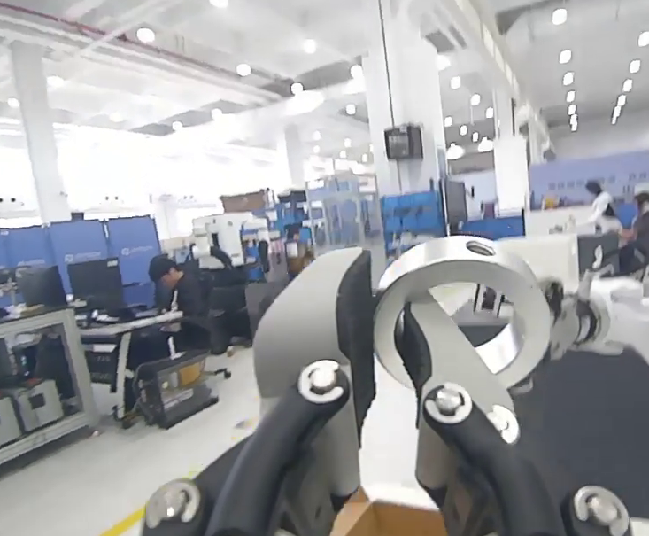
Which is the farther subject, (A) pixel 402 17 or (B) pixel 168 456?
(A) pixel 402 17

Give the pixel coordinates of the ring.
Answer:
(421, 262)

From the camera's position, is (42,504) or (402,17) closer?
(42,504)

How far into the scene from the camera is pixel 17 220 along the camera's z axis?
6.462 metres

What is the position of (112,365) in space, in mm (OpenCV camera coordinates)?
(-1554, 717, 3276)

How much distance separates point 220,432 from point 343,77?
588.4 cm

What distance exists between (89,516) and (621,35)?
8.336m

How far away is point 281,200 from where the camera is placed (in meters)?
6.941

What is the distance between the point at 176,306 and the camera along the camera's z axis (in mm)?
3578

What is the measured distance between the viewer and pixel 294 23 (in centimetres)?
582.1

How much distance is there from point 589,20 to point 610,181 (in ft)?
7.914

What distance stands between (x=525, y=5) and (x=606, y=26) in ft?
4.265

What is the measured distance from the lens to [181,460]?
2573 millimetres

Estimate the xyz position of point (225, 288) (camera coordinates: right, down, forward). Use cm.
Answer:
(-103.6, 22.0, 466.1)

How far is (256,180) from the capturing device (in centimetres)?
754.3

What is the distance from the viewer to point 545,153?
6.455 metres

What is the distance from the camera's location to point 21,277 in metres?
3.512

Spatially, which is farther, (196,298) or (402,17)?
(402,17)
